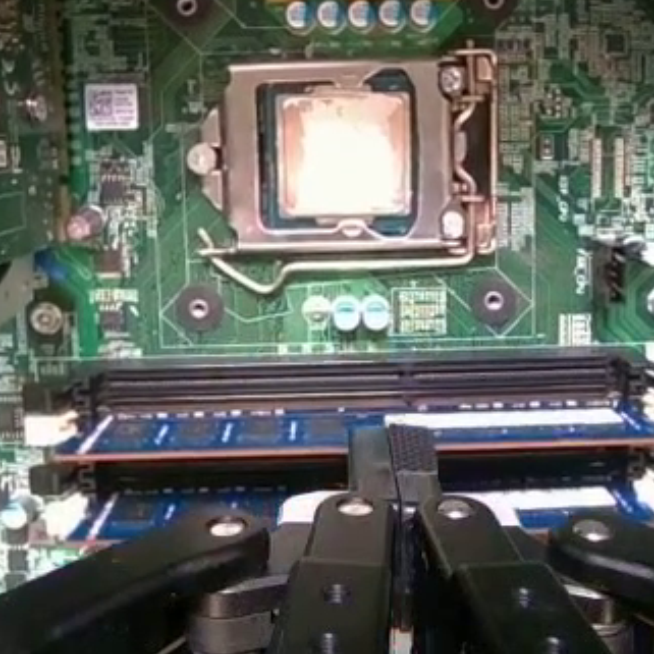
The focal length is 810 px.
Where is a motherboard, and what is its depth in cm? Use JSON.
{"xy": [253, 66], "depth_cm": 19.5}
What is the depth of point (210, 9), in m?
0.20
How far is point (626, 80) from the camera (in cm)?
20.0
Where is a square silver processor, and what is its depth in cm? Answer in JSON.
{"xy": [345, 137], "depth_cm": 19.6}
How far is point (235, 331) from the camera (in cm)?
20.6
